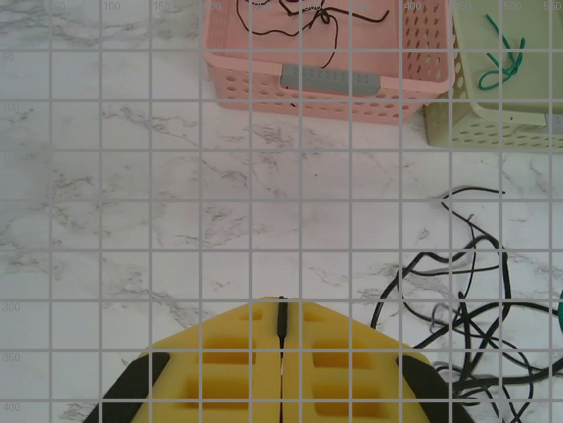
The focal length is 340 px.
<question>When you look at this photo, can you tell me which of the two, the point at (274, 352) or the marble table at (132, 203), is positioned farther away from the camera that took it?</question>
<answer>The marble table at (132, 203)</answer>
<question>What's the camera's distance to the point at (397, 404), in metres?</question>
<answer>Approximately 0.052 m</answer>
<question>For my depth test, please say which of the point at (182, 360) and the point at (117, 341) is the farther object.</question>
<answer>The point at (117, 341)</answer>
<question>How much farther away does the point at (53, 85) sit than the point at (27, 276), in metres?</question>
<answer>Approximately 0.048 m</answer>
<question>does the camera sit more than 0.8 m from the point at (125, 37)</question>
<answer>No</answer>
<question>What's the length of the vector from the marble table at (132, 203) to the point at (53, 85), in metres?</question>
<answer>Approximately 0.149 m</answer>
